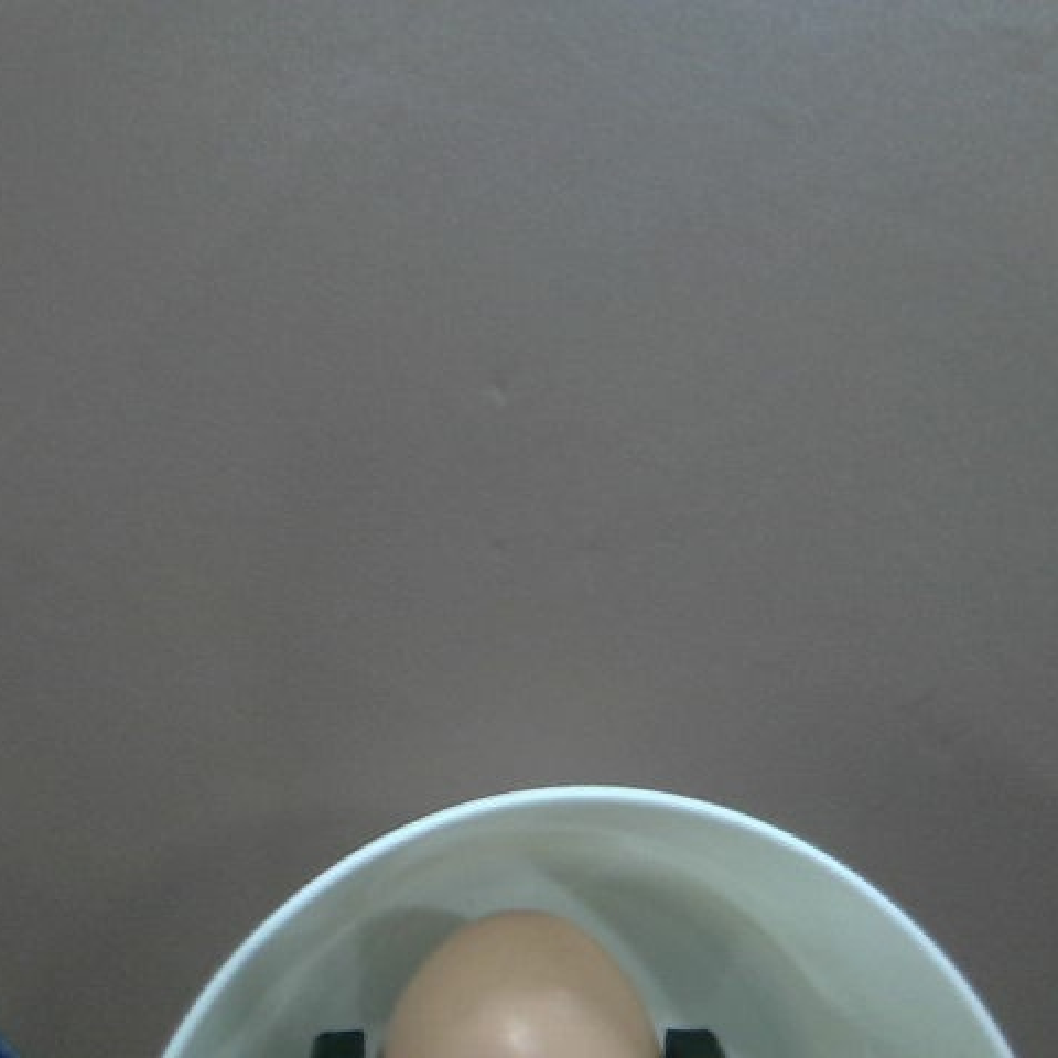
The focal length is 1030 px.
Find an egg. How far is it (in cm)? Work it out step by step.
Pixel: (519, 986)
Edges: (408, 984), (631, 984)
Size in pixels = 631 - 408 = 223 px
Real size: about 3.5 cm
Depth = focal length * real size / size in pixels = 1030 * 3.5 / 223 = 16.2 cm
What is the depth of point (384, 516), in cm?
18.7
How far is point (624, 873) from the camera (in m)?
0.165
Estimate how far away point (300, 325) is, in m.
0.192
